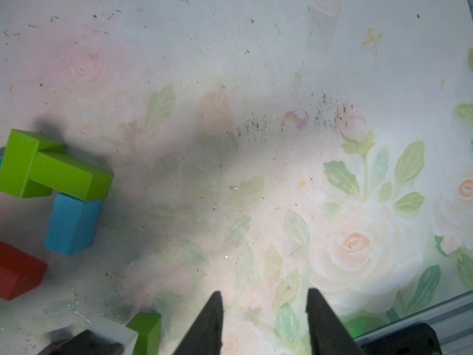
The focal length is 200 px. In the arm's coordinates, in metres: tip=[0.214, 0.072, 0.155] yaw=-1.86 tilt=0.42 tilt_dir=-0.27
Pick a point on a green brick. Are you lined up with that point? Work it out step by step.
Green brick: pixel (26, 143)
Spot straight below the gripper: (261, 220)
Offset right in the image ≈ -0.244 m
Offset up in the image ≈ 0.080 m
Image right, in the arm's axes = (cos(yaw), sin(yaw)) = (cos(-1.86), sin(-1.86)) = (-0.285, -0.958)
Image up, in the arm's axes = (-sin(yaw), cos(yaw)) = (0.958, -0.285)
Move = offset right × image right + offset up × image up = -0.244 × (-0.285, -0.958) + 0.080 × (0.958, -0.285) = (0.146, 0.211) m
Target = tip + move = (0.214, 0.072) + (0.146, 0.211) = (0.360, 0.283) m
Distance to move = √(0.146² + 0.211²) = 0.257 m
Lined up (within 0.02 m)? 0.257 ≥ 0.02, so no
